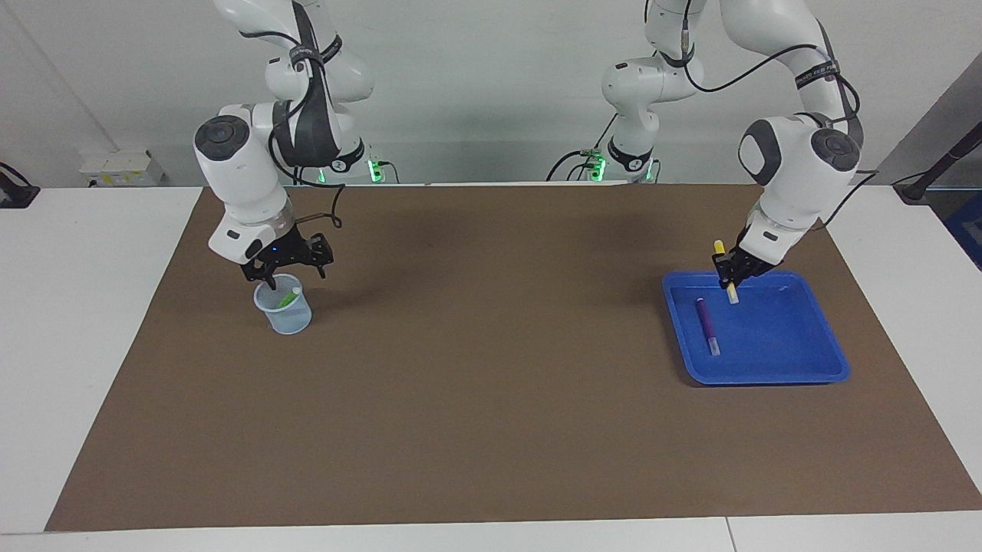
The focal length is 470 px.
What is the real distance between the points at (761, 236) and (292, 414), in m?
0.873
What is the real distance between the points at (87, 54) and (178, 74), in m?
0.261
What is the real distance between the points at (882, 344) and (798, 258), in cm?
24.6
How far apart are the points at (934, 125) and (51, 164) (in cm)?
388.0
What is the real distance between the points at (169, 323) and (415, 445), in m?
0.592
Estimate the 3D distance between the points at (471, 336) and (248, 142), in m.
0.553
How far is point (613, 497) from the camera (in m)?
0.809
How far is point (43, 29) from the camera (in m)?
1.471
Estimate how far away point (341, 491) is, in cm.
80.8
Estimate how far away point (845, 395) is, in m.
0.925
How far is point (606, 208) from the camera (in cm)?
120.7
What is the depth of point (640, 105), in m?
1.148
